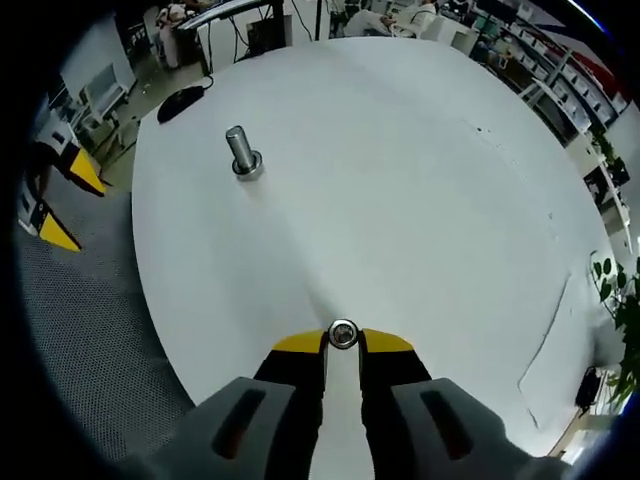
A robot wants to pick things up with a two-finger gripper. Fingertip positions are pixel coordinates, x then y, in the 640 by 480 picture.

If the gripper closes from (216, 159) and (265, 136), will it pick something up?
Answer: Yes

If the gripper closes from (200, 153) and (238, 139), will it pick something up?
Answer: No

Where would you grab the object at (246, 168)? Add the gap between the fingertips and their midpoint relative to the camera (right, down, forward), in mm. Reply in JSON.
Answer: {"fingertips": [[215, 165], [270, 139]], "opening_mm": 66, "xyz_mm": [-97, -91, 195]}

